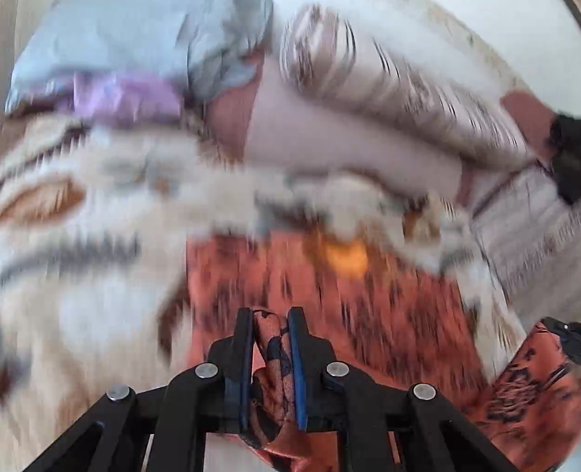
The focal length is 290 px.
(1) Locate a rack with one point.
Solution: not visible
